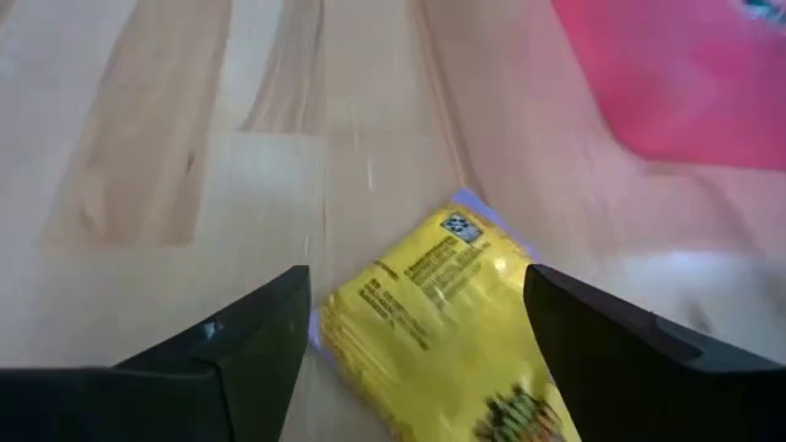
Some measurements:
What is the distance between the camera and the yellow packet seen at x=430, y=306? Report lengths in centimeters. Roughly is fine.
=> 12 centimeters
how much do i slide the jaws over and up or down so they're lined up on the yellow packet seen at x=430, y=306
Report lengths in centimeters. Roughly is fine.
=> 0 centimeters right, 1 centimeter down
